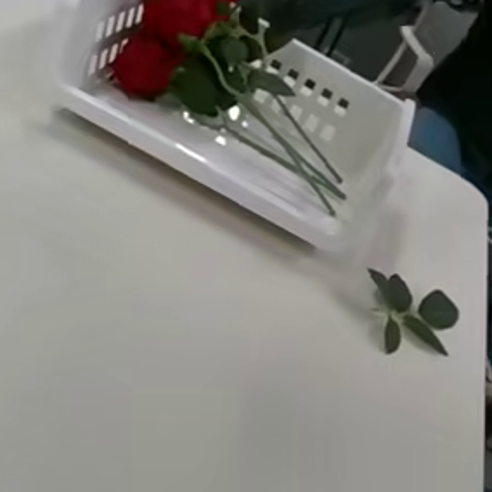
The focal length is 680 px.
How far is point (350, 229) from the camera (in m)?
0.690
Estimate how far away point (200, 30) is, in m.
0.725
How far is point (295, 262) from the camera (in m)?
0.699
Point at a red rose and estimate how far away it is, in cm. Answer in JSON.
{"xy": [141, 64], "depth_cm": 73.6}
